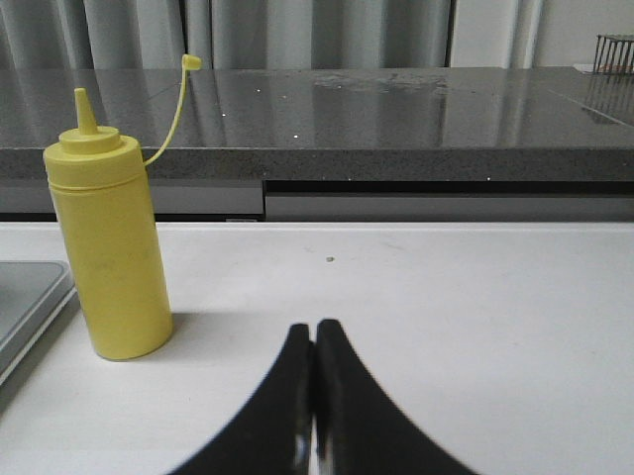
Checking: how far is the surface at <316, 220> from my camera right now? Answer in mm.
612 mm
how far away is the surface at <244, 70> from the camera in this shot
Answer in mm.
1075 mm
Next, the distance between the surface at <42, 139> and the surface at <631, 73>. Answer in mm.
1049 mm
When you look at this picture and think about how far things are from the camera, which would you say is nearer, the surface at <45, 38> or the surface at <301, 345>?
the surface at <301, 345>
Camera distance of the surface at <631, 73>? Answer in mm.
973 mm
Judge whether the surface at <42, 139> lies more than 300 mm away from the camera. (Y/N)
Y
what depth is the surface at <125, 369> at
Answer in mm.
369 mm
